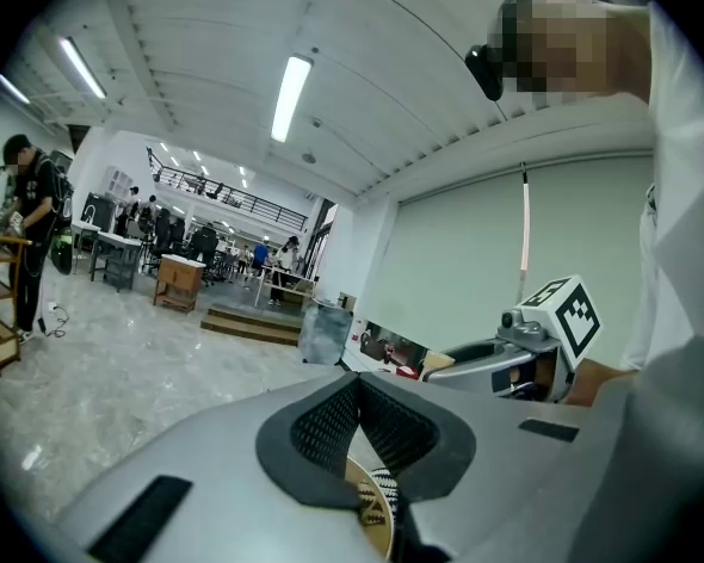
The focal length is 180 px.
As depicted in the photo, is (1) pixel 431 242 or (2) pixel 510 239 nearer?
(2) pixel 510 239

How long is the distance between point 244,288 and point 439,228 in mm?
4416

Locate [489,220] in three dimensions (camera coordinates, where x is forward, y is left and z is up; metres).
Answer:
(1.364, -1.256, 0.570)

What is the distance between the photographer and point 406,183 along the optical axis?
7.029 ft

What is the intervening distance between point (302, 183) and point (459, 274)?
288.2 cm

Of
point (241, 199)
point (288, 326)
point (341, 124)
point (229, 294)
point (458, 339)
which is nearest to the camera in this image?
point (458, 339)

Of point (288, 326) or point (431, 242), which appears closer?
point (431, 242)

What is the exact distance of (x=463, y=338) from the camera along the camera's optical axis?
1336 mm

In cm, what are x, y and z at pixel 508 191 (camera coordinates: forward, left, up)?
(122.4, -141.7, 82.9)

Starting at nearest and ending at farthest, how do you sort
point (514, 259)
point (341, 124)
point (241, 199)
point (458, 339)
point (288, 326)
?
point (514, 259) → point (458, 339) → point (341, 124) → point (288, 326) → point (241, 199)

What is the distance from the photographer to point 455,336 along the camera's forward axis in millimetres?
1404

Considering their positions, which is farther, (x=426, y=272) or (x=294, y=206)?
(x=294, y=206)

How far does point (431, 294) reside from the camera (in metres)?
1.73

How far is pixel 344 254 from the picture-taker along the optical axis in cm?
328.8

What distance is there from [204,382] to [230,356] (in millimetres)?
563

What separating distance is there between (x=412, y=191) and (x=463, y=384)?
262.3cm

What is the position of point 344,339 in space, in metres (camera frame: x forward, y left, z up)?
(2.397, 0.108, -0.795)

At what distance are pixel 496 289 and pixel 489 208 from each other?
78.5 cm

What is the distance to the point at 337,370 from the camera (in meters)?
2.22

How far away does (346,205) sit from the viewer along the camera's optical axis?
10.896 ft

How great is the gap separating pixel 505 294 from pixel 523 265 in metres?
0.26

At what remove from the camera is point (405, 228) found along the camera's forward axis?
2.33 m

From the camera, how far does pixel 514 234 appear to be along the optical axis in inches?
45.09
